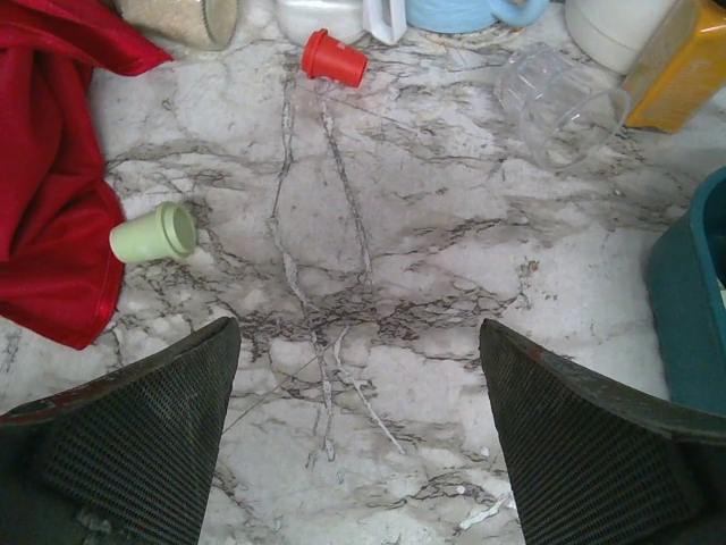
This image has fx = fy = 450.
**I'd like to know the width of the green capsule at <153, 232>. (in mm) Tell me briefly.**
Around 28 mm, I'd say.

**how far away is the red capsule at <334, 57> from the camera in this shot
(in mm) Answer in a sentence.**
I'd say 319 mm.

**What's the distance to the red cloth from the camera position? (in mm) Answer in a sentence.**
It's roughly 258 mm from the lens.

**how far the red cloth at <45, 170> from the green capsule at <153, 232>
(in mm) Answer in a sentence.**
I'd say 73 mm.

